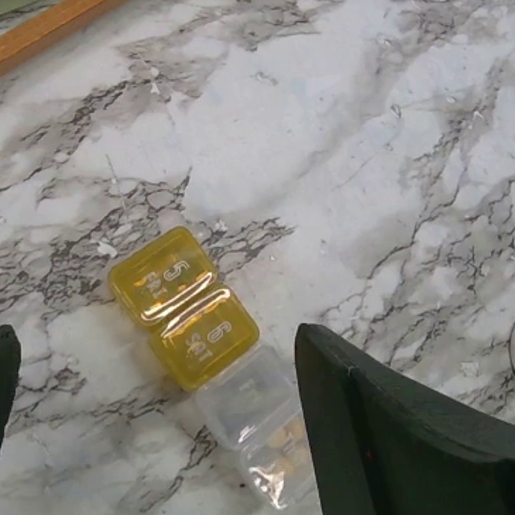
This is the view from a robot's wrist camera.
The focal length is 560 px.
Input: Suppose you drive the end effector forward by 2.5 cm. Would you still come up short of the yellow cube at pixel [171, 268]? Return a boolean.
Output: True
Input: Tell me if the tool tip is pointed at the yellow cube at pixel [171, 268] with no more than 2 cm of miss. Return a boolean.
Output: False
